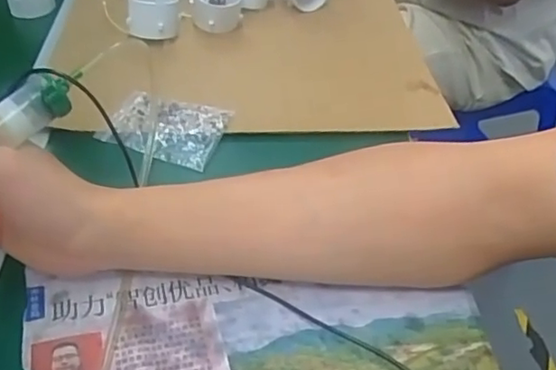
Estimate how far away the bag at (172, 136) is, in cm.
50.3
